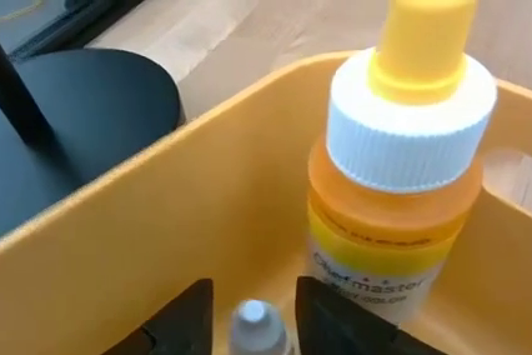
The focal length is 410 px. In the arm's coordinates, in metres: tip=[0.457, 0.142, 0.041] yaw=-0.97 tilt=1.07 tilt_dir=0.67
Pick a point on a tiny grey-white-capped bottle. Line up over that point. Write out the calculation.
Tiny grey-white-capped bottle: pixel (259, 350)
Where the gripper would land: (257, 299)
Error right in the picture ~ -0.001 m
Error up in the picture ~ -0.012 m
Picture right, in the arm's axes = (cos(yaw), sin(yaw)) = (cos(-0.97), sin(-0.97)) = (0.565, -0.825)
Picture up, in the arm's axes = (-sin(yaw), cos(yaw)) = (0.825, 0.565)
Move = error right * picture right + error up * picture up = -0.001 * (0.565, -0.825) + (-0.012) * (0.825, 0.565) = (-0.010, -0.006) m
New position = tip + move = (0.457, 0.142) + (-0.010, -0.006) = (0.447, 0.136) m
Distance to move = sqrt((-0.010)**2 + (-0.006)**2) = 0.012 m
Lined up already (within 0.02 m)? 0.012 < 0.02, so yes
